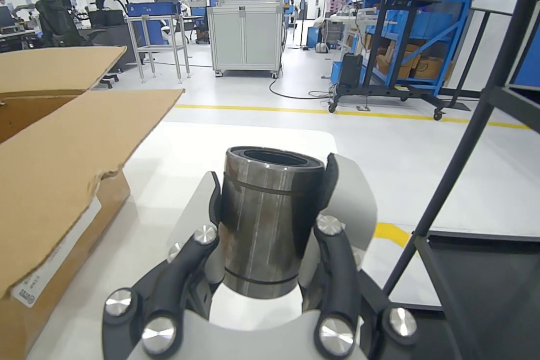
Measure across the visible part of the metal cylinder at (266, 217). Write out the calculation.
True size ≈ 7.5 cm
Opposite edges: (256, 298), (276, 149)
Size in pixels = √((276 − 256)² + (298 − 149)²) = 150 px
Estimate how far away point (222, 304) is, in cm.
23.8
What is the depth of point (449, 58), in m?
2.484
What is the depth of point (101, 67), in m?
0.302
